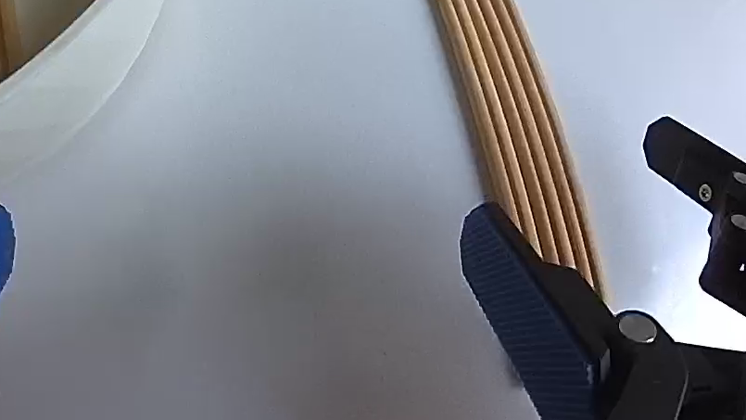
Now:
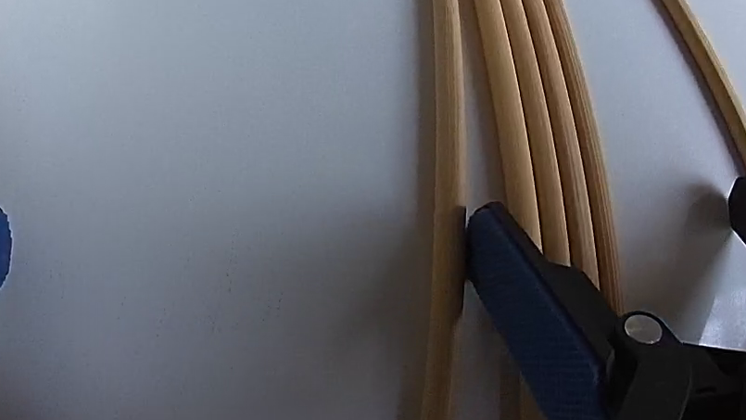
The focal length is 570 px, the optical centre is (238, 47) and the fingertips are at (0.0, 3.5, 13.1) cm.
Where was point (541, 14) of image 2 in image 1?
[517, 48]
